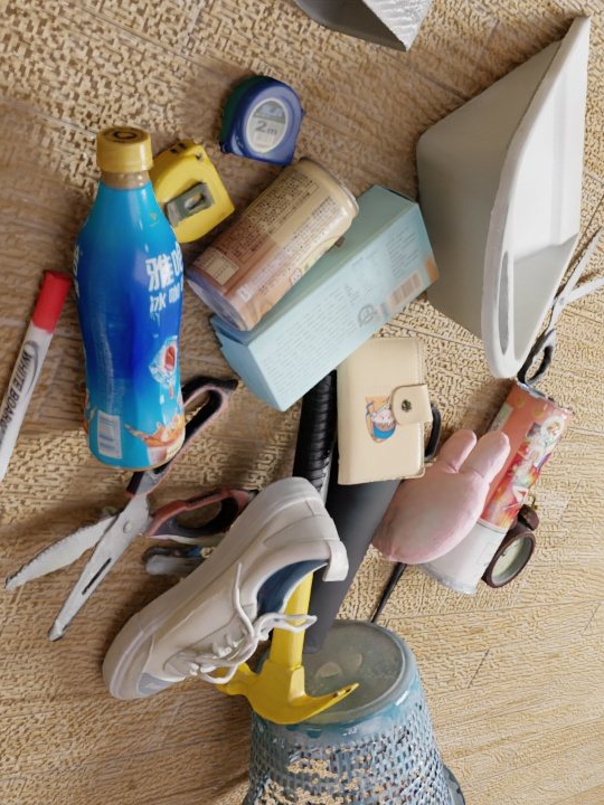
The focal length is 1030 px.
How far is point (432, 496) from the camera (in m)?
0.925
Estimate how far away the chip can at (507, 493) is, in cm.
104.4
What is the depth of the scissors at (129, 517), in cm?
73.9
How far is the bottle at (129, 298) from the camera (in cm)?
63.1
